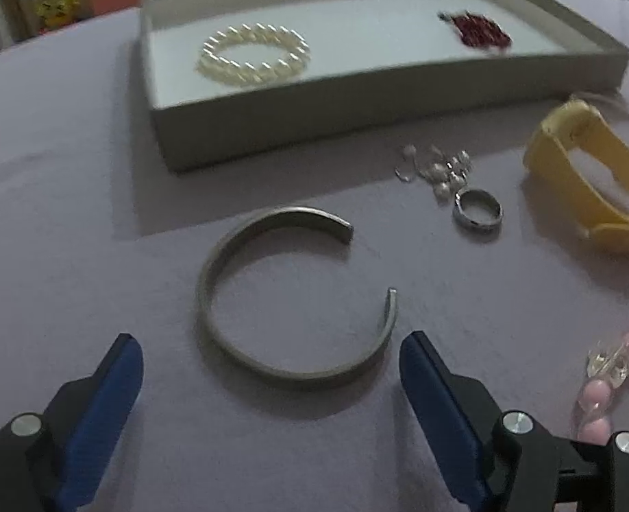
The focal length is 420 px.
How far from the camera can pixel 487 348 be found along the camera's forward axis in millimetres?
134

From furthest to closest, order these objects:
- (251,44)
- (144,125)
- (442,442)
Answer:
(251,44) → (144,125) → (442,442)

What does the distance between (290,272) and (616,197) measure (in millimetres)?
174

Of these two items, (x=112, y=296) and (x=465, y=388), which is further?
(x=112, y=296)

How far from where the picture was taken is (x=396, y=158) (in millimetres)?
190

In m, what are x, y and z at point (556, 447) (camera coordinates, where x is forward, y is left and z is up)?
(0.068, -0.049, -0.039)

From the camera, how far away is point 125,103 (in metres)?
0.22

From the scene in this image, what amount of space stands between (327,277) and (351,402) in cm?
4.7

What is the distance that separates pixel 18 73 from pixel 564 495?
414mm

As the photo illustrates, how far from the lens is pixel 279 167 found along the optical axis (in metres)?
0.19

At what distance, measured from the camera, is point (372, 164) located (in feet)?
0.61

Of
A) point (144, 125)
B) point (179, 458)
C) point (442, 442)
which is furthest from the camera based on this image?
point (144, 125)

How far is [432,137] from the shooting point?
0.20 m

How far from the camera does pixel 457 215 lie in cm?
16.8

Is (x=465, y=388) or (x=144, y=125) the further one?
(x=144, y=125)

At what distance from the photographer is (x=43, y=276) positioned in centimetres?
14.9

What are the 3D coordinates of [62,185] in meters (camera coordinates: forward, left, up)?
(0.181, 0.126, 0.034)

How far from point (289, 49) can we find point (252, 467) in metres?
0.24

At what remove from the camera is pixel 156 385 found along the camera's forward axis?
0.13 m

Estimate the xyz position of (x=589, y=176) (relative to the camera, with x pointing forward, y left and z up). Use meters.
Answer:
(0.187, -0.149, 0.040)

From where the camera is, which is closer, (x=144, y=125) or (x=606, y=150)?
(x=606, y=150)

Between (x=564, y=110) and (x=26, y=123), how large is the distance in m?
0.31

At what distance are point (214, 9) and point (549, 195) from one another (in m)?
0.28
